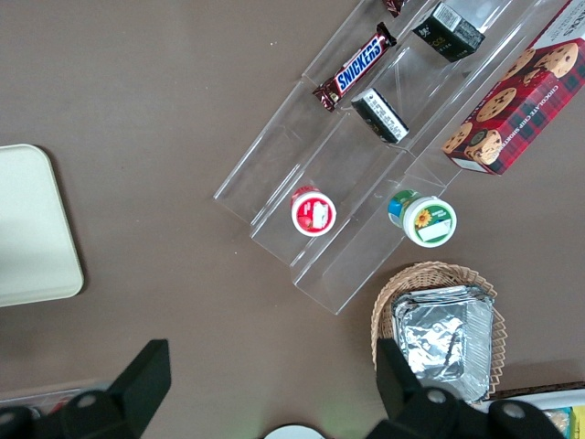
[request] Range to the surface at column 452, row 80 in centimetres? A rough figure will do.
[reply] 55 cm
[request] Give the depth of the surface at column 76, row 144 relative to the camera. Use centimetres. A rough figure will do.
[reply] 56 cm
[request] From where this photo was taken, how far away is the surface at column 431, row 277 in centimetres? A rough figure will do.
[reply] 63 cm
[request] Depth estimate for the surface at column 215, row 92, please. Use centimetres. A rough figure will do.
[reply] 56 cm
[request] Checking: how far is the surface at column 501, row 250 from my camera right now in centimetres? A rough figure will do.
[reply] 65 cm
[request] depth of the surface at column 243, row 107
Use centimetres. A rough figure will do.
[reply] 57 cm
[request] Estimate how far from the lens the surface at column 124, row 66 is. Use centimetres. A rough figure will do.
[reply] 54 cm
